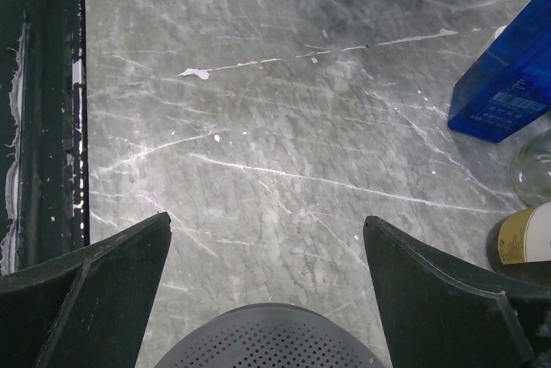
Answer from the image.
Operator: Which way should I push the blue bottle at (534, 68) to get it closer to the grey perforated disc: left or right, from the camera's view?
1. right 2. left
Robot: 2
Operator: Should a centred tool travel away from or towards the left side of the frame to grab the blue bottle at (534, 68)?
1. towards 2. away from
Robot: 2
